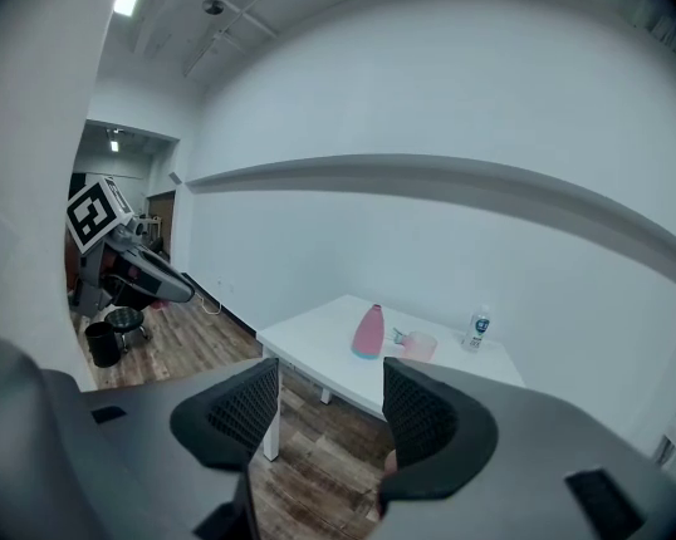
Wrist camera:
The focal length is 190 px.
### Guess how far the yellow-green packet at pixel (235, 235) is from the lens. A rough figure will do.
No yellow-green packet in view, so I can't say.

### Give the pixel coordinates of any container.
(368, 333)

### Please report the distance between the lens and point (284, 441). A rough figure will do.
Around 32 inches.

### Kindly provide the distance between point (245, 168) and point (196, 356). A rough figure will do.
Roughly 62 inches in a straight line.

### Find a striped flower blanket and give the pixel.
I don't see any striped flower blanket in this image.

